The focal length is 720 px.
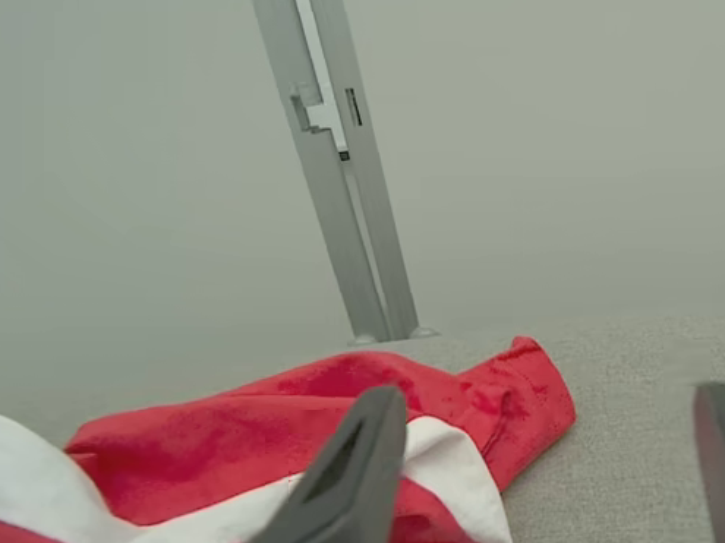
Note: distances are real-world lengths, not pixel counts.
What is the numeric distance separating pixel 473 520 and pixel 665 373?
169mm

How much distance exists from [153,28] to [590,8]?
41.2 cm

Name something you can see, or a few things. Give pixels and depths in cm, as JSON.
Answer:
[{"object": "garment", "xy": [98, 512], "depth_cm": 24.0}]

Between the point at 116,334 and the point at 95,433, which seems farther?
the point at 116,334

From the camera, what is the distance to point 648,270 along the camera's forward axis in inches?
28.67

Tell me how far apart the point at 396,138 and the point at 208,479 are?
52.2cm

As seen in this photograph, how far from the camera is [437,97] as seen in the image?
28.41 inches

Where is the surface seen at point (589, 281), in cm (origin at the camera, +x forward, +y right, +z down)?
(74.9, 23.9, 0.9)

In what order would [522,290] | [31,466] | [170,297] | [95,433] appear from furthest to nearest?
[170,297], [522,290], [95,433], [31,466]

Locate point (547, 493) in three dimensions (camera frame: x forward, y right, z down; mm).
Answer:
(297, 77, 95)

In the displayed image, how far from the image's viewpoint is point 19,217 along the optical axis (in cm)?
87.4

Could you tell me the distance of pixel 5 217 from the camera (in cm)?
87.8

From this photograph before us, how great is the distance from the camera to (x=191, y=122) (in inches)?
31.10

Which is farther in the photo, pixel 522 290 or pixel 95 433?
pixel 522 290

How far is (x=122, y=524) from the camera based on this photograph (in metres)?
0.24

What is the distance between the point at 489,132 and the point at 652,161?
163mm

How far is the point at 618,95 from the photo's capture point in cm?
67.8

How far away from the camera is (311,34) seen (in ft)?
2.41
